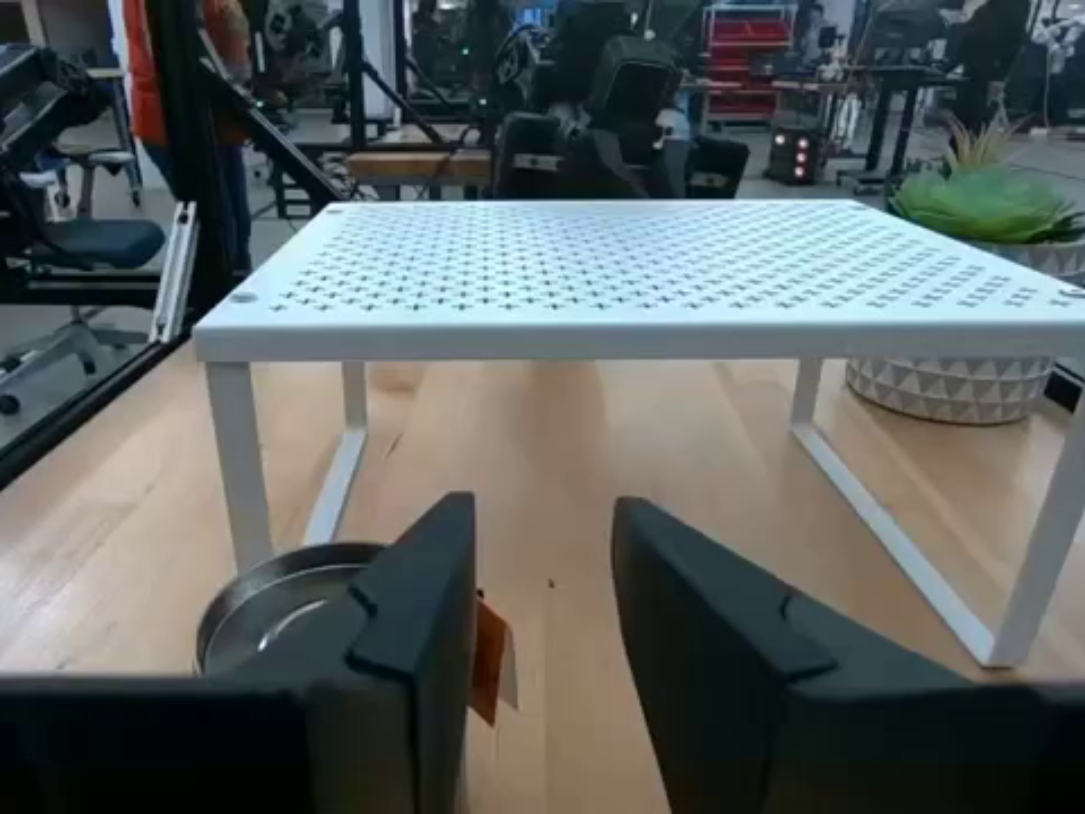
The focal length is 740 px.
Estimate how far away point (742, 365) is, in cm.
61.2
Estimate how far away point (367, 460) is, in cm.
47.3
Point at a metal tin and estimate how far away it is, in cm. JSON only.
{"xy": [297, 579], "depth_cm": 22.5}
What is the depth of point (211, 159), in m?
0.71
